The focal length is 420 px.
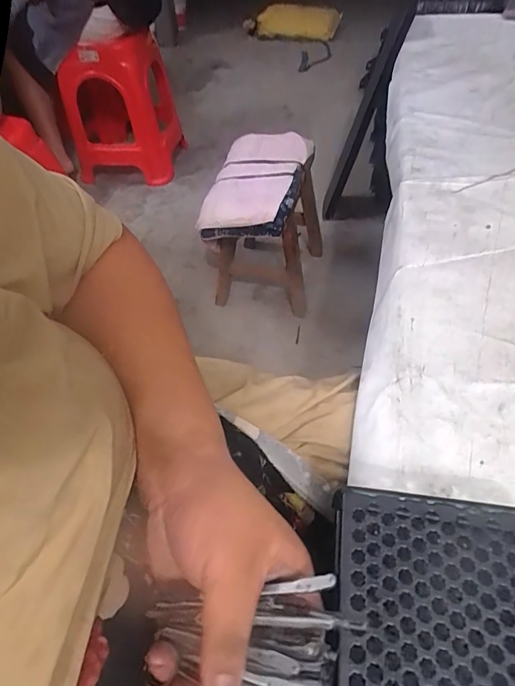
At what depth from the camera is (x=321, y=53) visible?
193.9cm

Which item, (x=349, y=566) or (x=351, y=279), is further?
(x=351, y=279)

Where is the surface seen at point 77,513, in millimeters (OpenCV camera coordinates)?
(-86, 81, 202)

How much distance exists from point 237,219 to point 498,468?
697 mm

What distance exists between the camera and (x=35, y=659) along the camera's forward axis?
0.566 feet

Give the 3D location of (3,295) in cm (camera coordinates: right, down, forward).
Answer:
(-13.1, -2.4, 21.7)

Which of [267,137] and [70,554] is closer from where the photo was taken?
[70,554]

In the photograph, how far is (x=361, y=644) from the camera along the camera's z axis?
22.5cm

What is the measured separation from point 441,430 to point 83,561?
1.021 ft

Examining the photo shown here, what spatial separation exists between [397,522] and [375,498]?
1.9 centimetres

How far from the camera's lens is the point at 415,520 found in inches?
10.31

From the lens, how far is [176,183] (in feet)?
5.083

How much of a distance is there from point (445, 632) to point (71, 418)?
227mm

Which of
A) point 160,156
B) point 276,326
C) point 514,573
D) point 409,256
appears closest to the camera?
point 514,573

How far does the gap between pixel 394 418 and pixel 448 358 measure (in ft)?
0.307

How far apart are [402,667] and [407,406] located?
21.8 centimetres

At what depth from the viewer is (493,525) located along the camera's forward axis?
25.8 cm

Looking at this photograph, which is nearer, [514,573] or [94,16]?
[514,573]

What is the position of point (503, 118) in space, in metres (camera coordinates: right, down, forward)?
(0.437, -0.397, 0.746)

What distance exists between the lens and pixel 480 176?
2.032 feet

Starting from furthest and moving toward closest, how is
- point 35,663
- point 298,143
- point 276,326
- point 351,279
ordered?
point 351,279 → point 276,326 → point 298,143 → point 35,663

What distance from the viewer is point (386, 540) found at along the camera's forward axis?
0.256 meters

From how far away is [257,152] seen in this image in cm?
101.5
